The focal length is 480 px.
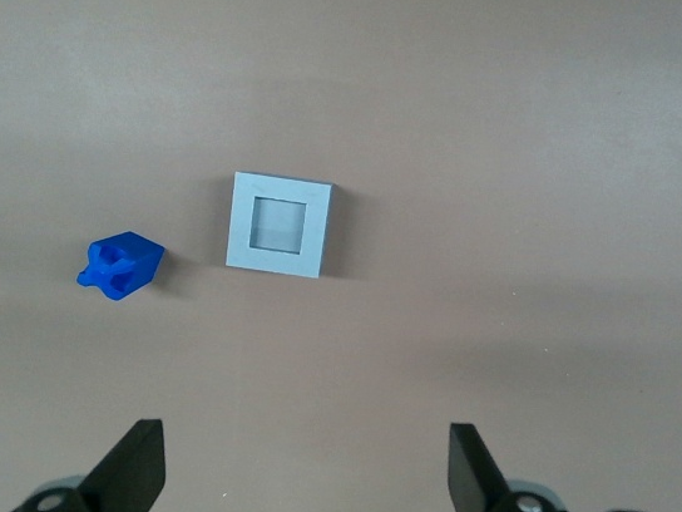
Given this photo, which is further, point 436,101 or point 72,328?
point 72,328

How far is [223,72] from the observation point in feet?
1.672

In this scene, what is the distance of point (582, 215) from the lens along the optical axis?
0.532 m

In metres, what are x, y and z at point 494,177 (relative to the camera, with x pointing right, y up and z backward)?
(0.168, 0.086, -0.526)

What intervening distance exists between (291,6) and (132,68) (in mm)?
180

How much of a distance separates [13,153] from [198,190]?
207 mm

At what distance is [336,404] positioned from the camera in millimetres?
576

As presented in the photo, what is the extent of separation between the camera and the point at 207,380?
1.878 ft

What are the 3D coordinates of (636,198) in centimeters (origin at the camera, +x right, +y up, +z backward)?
(32.7, 6.3, -52.8)

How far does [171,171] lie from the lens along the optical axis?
20.83 inches

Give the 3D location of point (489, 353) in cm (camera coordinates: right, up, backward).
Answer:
(17.4, -11.4, -56.2)

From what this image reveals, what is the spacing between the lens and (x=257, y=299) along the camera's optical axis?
1.816ft

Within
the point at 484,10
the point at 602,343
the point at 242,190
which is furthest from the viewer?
the point at 602,343

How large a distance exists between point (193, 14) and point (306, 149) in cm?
18.1

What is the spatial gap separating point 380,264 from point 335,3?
279 millimetres

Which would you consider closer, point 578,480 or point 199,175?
point 199,175

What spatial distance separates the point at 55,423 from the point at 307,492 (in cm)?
31.8

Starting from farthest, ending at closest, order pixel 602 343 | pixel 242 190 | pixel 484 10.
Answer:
pixel 602 343 > pixel 484 10 > pixel 242 190

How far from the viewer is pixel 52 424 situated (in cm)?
58.5

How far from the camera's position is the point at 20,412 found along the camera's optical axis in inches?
22.94

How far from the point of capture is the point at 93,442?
0.589 metres

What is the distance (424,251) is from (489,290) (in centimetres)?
8.8
